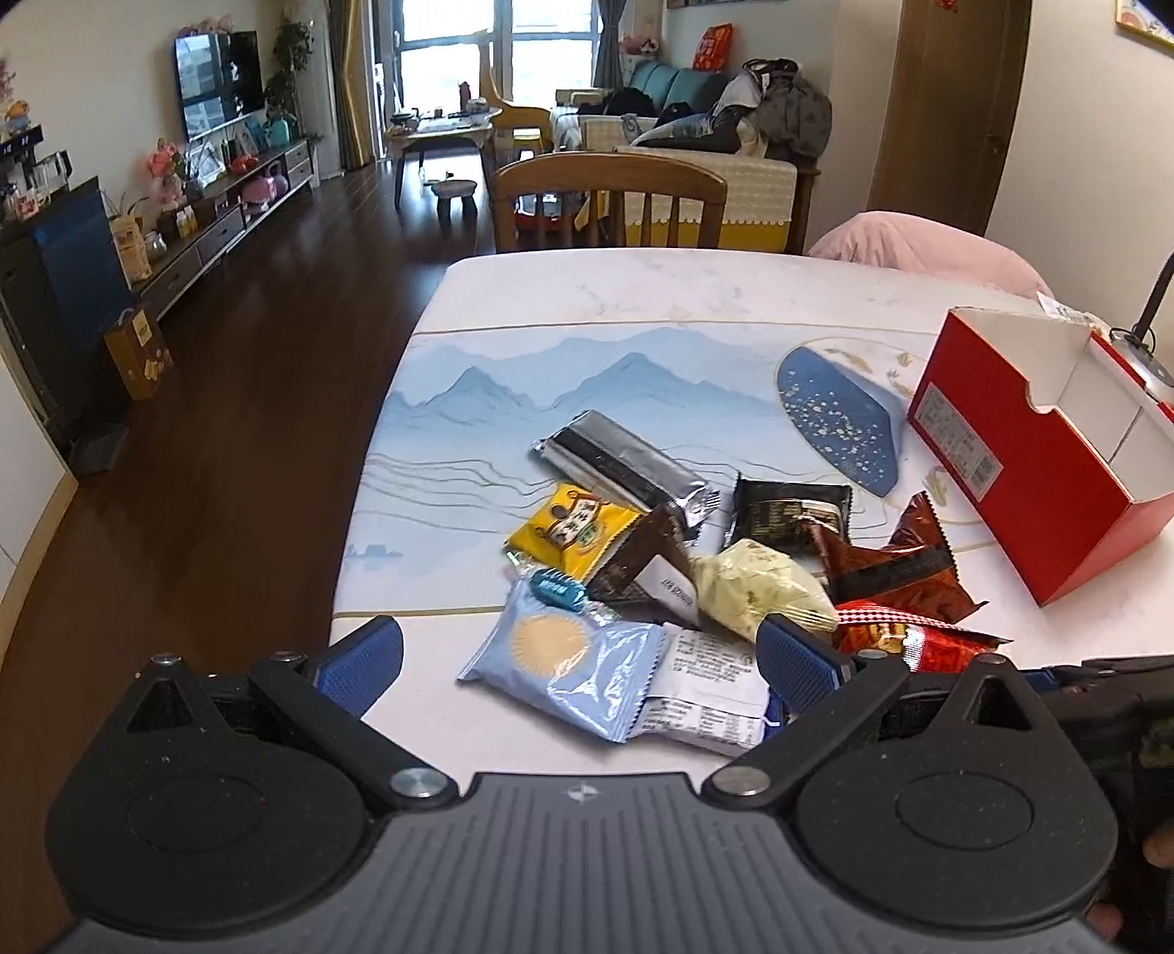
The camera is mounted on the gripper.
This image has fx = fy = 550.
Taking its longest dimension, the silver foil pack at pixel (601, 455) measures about 10.8 centimeters.
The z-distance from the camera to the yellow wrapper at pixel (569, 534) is 29.4 centimeters.
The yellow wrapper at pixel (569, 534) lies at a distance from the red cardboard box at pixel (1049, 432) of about 32.2 centimeters.
